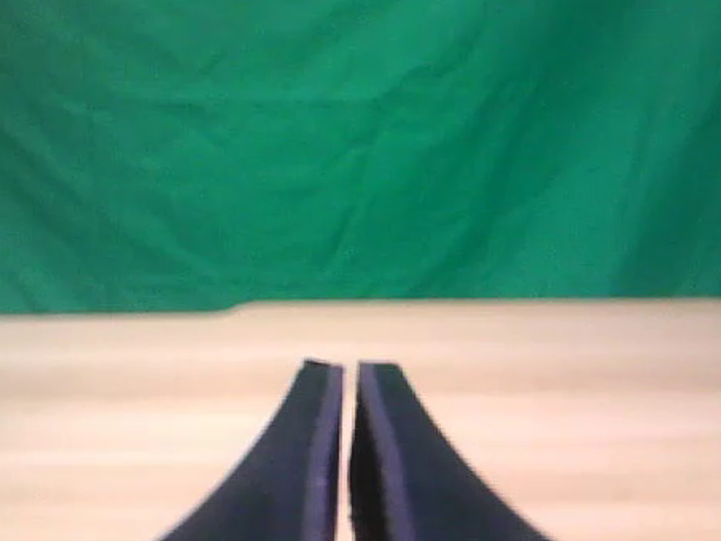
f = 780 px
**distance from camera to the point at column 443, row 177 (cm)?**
approx. 103.0 centimeters

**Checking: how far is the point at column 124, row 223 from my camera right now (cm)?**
approx. 107.5 centimeters

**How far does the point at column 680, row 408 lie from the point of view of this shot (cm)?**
approx. 62.5 centimeters

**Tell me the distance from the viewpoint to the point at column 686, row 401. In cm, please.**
approx. 63.5 centimeters

